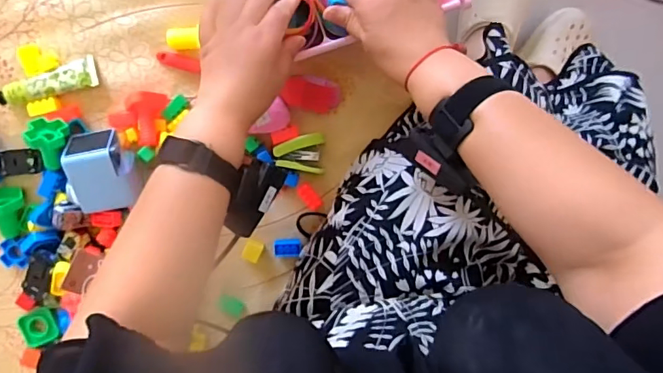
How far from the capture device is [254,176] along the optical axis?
42.2cm

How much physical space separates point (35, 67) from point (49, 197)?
0.495ft

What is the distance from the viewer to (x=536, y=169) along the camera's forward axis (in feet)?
1.12

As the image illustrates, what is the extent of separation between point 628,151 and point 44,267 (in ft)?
2.14

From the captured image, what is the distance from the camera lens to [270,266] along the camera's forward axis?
60.2cm

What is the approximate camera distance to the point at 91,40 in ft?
1.74

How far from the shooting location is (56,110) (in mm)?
528

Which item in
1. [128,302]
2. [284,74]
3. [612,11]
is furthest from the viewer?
[612,11]

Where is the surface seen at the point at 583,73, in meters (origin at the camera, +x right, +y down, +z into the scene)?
(0.303, -0.138, 0.594)

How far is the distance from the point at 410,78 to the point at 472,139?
0.08 meters

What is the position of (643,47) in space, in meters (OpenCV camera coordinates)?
(0.755, -0.342, 1.201)

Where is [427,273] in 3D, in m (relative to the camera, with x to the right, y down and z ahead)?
(0.088, 0.080, 0.461)

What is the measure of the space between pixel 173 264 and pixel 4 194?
1.107ft

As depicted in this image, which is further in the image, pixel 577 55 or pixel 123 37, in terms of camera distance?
pixel 577 55

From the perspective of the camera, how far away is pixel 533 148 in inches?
13.54

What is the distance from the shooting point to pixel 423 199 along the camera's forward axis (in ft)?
1.55

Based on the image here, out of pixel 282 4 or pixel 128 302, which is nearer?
pixel 128 302

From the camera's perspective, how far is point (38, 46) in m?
0.52

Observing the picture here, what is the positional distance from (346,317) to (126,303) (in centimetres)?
19.3

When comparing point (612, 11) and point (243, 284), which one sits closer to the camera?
point (243, 284)

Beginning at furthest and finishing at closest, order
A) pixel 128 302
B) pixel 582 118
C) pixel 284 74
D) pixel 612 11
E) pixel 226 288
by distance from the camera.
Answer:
pixel 612 11
pixel 226 288
pixel 582 118
pixel 284 74
pixel 128 302

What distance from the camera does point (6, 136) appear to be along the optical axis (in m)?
0.55

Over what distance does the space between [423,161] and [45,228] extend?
0.43m
